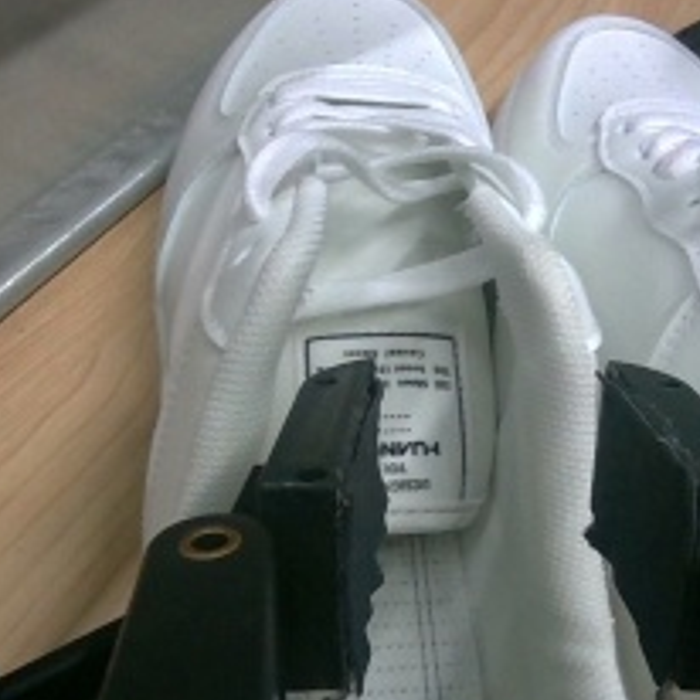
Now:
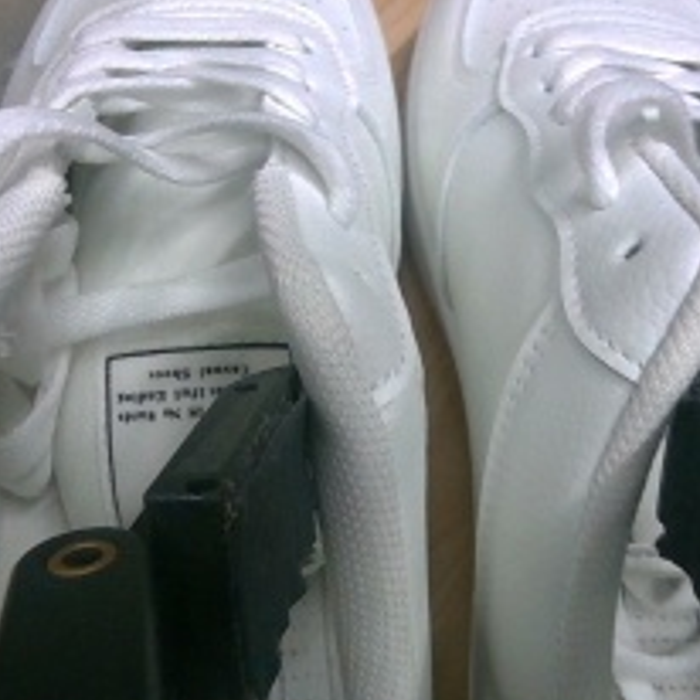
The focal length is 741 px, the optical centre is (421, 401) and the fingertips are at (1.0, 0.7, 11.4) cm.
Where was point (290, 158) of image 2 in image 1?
[487, 183]
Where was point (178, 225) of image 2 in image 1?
[360, 240]
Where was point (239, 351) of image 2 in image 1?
[414, 338]
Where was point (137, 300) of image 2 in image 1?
[343, 291]
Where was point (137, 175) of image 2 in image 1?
[344, 195]
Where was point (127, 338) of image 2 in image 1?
[326, 323]
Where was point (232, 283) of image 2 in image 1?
[419, 282]
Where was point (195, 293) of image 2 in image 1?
[390, 288]
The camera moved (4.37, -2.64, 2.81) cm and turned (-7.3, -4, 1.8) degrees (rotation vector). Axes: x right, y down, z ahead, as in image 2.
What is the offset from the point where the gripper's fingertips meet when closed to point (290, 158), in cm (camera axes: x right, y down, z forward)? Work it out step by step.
Same point in image 1: (487, 183)
Lens distortion: small
With the camera's turn undone = (487, 183) rotated by (7.3, 4, -1.8) degrees = (535, 70)
Disparity in x = 535 − 290 = 245 px
Pixels from centre = 535 − 421 = 114 px
Depth = (focal length × move right − pixels from centre × move ahead) ÷ disparity = (741 × 4.37 − 114 × 2.81) ÷ 245 = (3238.17 − 320.34) ÷ 245 = 2917.83 ÷ 245 = 11.9 cm
Right of the camera = (x − centre x) × depth ÷ focal length = (290 − 421) × 11.9 ÷ 741 = -2.1 cm
Down from the camera = (y − centre y) × depth ÷ focal length = (158 − 401) × 11.9 ÷ 741 = -3.9 cm
From the fingertips = (right, down, depth) − fingertips = (-2.1, -3.9, 11.9) − (1.0, 0.7, 11.4) = (-3.1, -4.6, 0.5) cm
Between the fingers? no
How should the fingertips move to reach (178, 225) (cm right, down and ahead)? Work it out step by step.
Same point in image 1: (360, 240)
Lens distortion: small
With the camera's turn undone = (360, 240) rotated by (7.3, 4, -1.8) degrees = (404, 140)
Disparity in x = 404 − 178 = 226 px
Pixels from centre = 404 − 421 = -17 px
Depth = (focal length × move right − pixels from centre × move ahead) ÷ disparity = (741 × 4.37 − (-17) × 2.81) ÷ 226 = (3238.17 − (-47.77)) ÷ 226 = 3285.94 ÷ 226 = 14.5 cm
Right of the camera = (x − centre x) × depth ÷ focal length = (178 − 421) × 14.5 ÷ 741 = -4.8 cm
Down from the camera = (y − centre y) × depth ÷ focal length = (225 − 401) × 14.5 ÷ 741 = -3.4 cm
From the fingertips = (right, down, depth) − fingertips = (-4.8, -3.4, 14.5) − (1.0, 0.7, 11.4) = (-5.8, -4.1, 3.1) cm
Between the fingers? no
